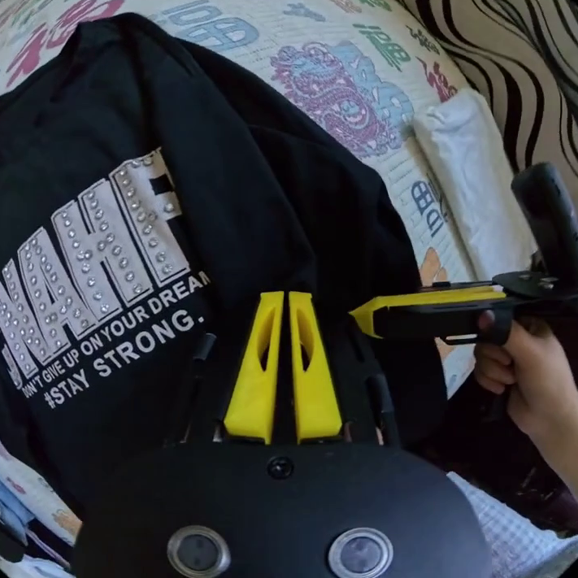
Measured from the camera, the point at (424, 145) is 22.7 centimetres away.
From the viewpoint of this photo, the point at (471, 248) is 27.2 centimetres away.
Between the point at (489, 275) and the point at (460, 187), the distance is 15.2 centimetres.
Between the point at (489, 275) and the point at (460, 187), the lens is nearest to the point at (460, 187).
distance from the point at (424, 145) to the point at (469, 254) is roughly 17.1 centimetres
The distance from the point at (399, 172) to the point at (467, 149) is 15.6 centimetres.
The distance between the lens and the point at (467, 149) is 24.4 centimetres.
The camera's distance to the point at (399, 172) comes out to 23.5 centimetres.
